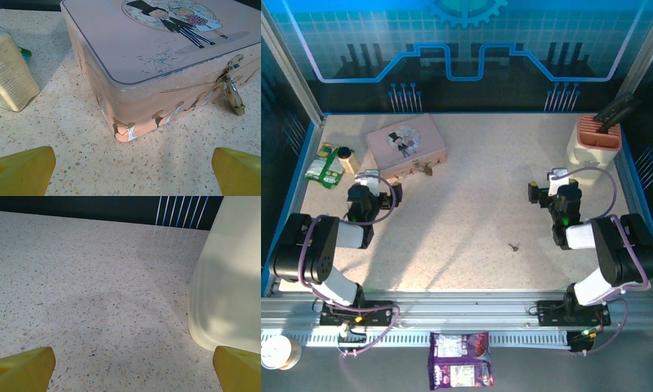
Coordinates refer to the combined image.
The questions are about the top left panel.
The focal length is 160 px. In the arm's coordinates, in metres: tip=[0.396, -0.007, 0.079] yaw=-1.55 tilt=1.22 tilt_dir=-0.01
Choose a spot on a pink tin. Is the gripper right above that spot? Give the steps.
Pink tin: at (163, 61)
Spot straight below the gripper: (126, 186)
Error right in the image ~ 0.022 m
Error up in the image ~ 0.070 m
Image right, in the arm's axes = (cos(yaw), sin(yaw)) = (cos(-1.55), sin(-1.55)) = (0.021, -1.000)
Image up, in the arm's axes = (-sin(yaw), cos(yaw)) = (1.000, 0.021)
Move = error right * image right + error up * image up = 0.022 * (0.021, -1.000) + 0.070 * (1.000, 0.021) = (0.070, -0.021) m
Goal = tip + move = (0.396, -0.007) + (0.070, -0.021) = (0.466, -0.028) m
Length of the move = sqrt(0.070**2 + (-0.021)**2) = 0.073 m
Lined up (within 0.02 m)? 0.073 >= 0.02, so no
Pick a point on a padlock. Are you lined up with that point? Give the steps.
Padlock: at (234, 95)
Spot straight below the gripper: (126, 186)
Error right in the image ~ 0.121 m
Error up in the image ~ 0.089 m
Image right, in the arm's axes = (cos(yaw), sin(yaw)) = (cos(-1.55), sin(-1.55)) = (0.021, -1.000)
Image up, in the arm's axes = (-sin(yaw), cos(yaw)) = (1.000, 0.021)
Move = error right * image right + error up * image up = 0.121 * (0.021, -1.000) + 0.089 * (1.000, 0.021) = (0.092, -0.119) m
Goal = tip + move = (0.396, -0.007) + (0.092, -0.119) = (0.488, -0.126) m
Length of the move = sqrt(0.092**2 + (-0.119)**2) = 0.150 m
Lined up (within 0.02 m)? 0.150 >= 0.02, so no
